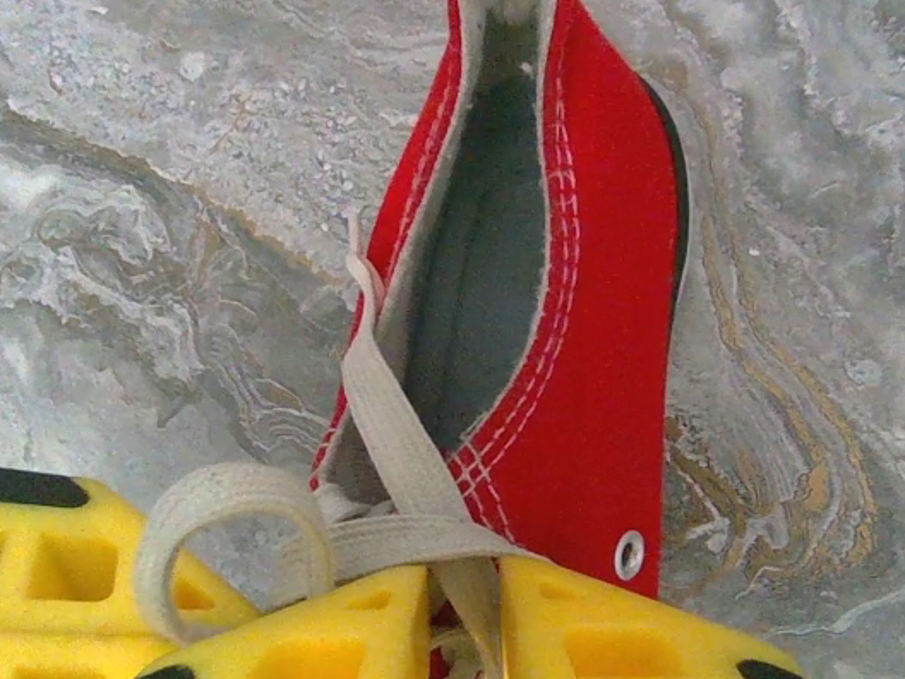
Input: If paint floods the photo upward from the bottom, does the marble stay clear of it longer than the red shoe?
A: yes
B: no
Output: A
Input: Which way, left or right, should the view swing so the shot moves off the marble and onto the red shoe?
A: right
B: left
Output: A
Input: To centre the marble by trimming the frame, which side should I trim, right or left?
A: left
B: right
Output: B
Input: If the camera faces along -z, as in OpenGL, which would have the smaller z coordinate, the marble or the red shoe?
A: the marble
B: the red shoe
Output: A
